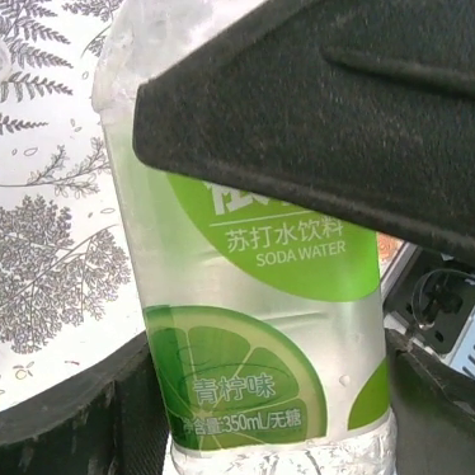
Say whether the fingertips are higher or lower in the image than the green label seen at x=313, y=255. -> Lower.
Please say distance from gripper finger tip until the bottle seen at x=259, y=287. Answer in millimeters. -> 48
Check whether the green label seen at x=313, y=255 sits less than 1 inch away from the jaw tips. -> No.
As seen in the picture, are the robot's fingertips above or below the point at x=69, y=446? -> Above.
